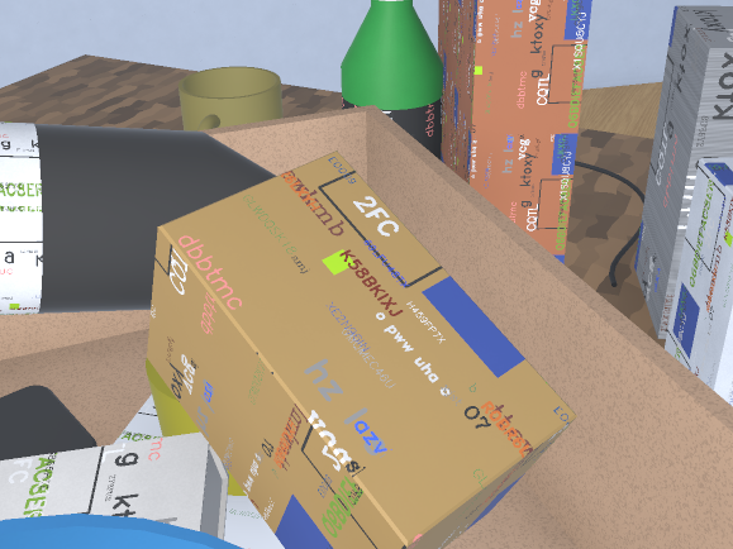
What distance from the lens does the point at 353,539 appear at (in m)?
0.238

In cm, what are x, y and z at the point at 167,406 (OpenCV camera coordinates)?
(-8.5, 5.7, 38.7)

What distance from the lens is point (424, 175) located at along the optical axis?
472 millimetres

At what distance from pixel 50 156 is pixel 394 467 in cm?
24.0

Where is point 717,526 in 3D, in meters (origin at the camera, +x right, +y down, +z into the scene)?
(0.116, 0.084, 0.298)

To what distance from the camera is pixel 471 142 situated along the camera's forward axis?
0.464 meters

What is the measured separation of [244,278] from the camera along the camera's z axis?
249mm

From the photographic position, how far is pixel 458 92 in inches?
20.24

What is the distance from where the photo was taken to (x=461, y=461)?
0.232m

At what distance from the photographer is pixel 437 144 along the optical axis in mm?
593

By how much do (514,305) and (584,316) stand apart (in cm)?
5.7

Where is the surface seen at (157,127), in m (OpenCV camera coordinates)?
(-0.197, -0.139, 0.856)

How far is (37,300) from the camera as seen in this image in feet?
1.317

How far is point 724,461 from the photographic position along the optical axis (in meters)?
0.288

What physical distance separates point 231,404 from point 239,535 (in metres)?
0.135
